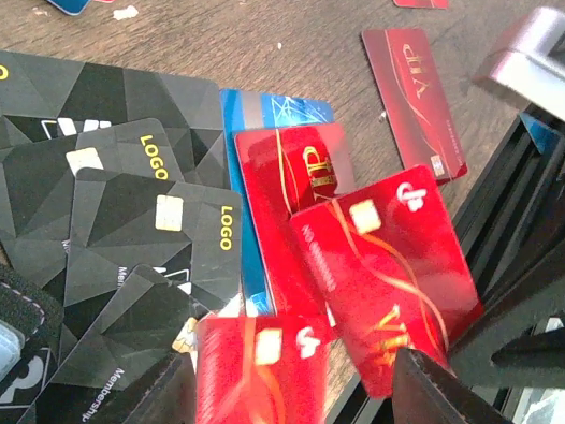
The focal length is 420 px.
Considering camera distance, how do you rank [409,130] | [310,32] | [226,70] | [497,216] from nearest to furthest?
1. [226,70]
2. [310,32]
3. [409,130]
4. [497,216]

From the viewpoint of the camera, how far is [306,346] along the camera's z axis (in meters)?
0.152

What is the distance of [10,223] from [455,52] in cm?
24.8

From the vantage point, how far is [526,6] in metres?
0.322

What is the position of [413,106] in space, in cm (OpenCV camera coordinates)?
(6.8, -5.5, 21.8)

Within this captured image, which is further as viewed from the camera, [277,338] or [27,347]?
[277,338]

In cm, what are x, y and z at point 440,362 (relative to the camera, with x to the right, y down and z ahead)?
(6.2, 5.8, 16.0)

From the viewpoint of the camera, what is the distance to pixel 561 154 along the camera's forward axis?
0.309m

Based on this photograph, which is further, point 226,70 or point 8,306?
point 226,70

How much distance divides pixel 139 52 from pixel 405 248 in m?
0.115

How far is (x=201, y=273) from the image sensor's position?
0.139m

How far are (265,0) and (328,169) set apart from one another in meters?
0.074

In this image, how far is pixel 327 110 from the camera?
0.184m

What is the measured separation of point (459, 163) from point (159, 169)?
170 millimetres

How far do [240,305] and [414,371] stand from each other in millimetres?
78

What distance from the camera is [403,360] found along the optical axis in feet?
0.281

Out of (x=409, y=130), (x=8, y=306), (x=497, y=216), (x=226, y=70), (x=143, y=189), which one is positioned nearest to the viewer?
(x=8, y=306)

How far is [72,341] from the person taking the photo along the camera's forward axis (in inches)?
4.50

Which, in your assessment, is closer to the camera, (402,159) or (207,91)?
(207,91)

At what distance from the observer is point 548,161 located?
30.1 cm

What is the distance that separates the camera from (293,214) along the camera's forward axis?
16.0cm

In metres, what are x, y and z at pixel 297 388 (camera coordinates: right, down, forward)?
(0.005, 0.063, 0.147)
